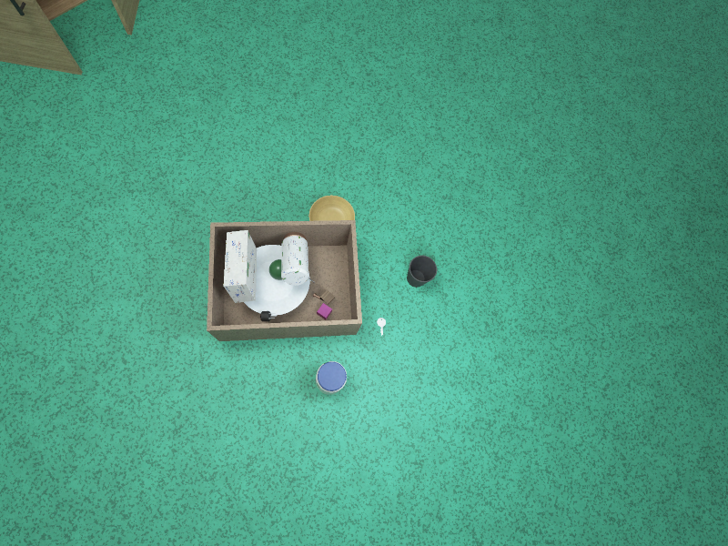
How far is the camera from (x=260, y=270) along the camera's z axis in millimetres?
1343

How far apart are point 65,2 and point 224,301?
1.254 m

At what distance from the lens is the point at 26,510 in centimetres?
114.2

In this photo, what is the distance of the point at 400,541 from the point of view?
1.214 m

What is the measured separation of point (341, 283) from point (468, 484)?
0.682 meters

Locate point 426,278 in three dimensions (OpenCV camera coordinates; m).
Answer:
(0.196, 0.019, 1.427)

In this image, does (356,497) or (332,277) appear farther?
(332,277)

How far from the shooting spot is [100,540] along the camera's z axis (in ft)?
3.740

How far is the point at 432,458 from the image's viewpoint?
1288mm

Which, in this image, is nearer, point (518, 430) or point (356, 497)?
point (356, 497)

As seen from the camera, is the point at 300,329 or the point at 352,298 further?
the point at 352,298

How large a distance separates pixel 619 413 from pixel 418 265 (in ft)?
2.497

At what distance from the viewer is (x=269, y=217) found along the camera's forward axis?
1456mm

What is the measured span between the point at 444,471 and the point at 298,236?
785 millimetres

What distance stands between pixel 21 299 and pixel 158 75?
84.8 cm

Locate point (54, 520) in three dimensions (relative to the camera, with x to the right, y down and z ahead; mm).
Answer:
(-778, 621, 1142)

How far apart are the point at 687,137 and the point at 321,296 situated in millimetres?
1544

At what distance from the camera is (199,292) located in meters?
1.357

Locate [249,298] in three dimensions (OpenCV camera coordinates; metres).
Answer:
(-0.310, 0.068, 1.233)

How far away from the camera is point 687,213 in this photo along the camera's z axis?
1642mm

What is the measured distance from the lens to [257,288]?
1327mm
